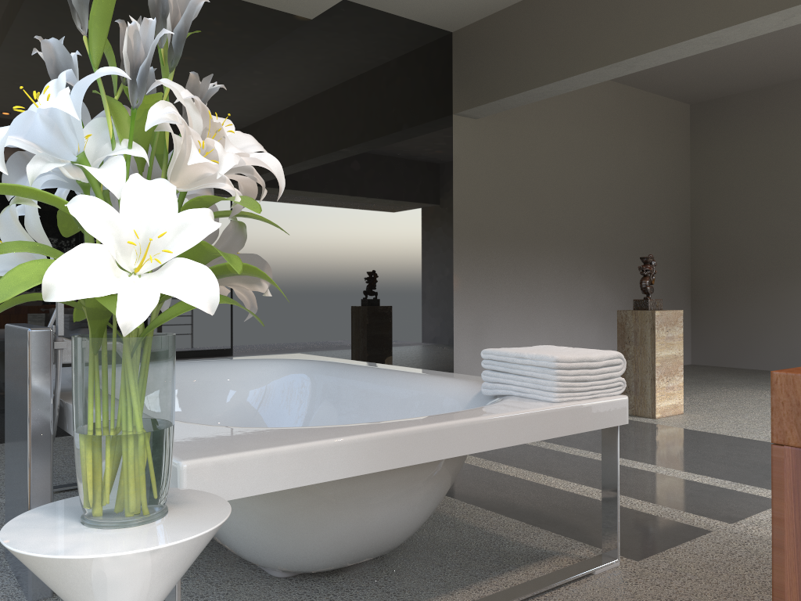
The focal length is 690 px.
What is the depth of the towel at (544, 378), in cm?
209.1
